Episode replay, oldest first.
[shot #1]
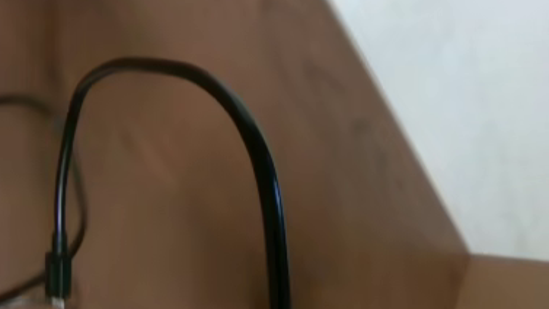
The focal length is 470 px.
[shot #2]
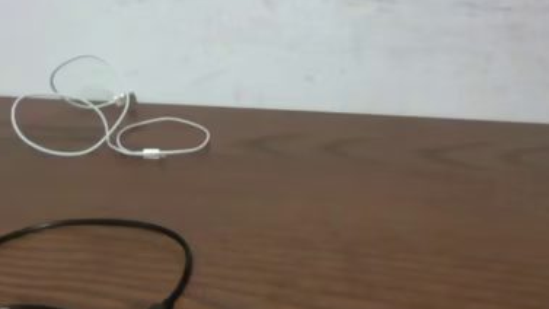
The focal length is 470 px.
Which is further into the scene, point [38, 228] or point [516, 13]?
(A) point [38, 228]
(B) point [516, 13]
(B) point [516, 13]
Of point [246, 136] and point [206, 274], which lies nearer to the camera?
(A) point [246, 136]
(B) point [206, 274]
(B) point [206, 274]
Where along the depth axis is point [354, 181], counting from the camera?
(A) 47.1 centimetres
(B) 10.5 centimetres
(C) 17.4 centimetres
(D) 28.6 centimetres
(A) 47.1 centimetres
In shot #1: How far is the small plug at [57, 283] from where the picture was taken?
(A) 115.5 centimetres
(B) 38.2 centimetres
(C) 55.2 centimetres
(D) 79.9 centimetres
(B) 38.2 centimetres
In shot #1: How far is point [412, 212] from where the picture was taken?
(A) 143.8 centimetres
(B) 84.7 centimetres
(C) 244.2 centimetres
(B) 84.7 centimetres
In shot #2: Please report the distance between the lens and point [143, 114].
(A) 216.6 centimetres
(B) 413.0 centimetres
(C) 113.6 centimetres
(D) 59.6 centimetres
(D) 59.6 centimetres
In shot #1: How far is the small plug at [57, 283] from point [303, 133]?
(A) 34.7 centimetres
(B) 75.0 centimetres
(A) 34.7 centimetres
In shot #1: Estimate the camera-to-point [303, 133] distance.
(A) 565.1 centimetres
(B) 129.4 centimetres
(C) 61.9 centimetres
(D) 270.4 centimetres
(C) 61.9 centimetres
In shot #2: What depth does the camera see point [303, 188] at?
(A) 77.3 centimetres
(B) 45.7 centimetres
(B) 45.7 centimetres
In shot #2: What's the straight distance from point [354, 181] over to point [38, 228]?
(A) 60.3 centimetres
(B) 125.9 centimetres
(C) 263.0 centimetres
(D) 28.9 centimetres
(D) 28.9 centimetres
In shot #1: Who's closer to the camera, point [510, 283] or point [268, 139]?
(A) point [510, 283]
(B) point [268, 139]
(B) point [268, 139]
